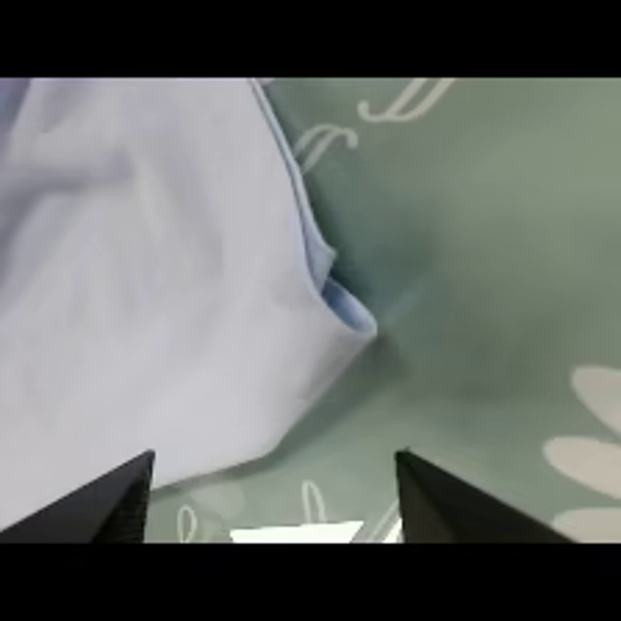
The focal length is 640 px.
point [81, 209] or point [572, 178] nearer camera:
point [572, 178]
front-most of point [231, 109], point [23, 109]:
point [231, 109]
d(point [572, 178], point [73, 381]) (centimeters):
20.6
